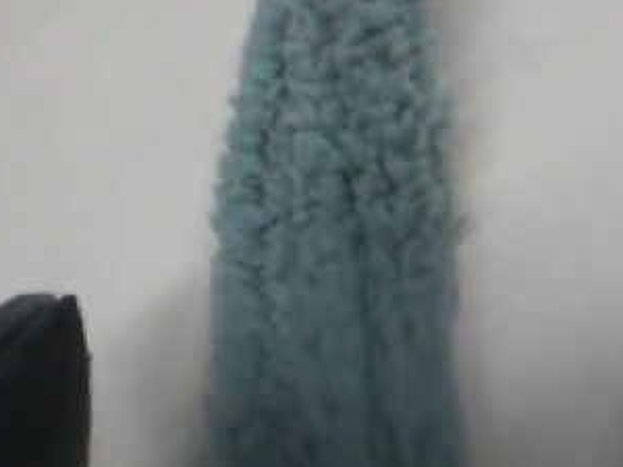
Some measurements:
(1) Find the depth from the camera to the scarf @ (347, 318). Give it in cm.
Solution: 12.6
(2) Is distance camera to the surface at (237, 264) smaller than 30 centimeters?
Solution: Yep
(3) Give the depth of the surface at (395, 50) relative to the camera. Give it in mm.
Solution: 126
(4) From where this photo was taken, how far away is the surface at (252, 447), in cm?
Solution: 12.9
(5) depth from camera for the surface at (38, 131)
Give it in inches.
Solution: 6.2
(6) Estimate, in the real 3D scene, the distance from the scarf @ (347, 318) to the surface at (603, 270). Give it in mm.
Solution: 34
